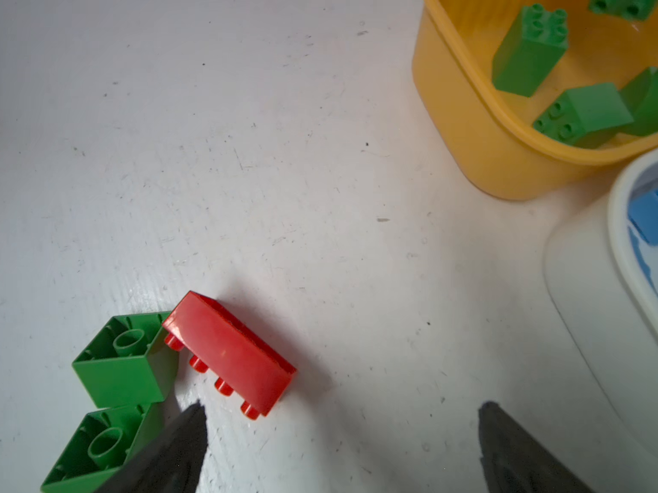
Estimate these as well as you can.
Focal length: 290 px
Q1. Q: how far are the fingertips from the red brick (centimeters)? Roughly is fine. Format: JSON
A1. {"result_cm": 6}

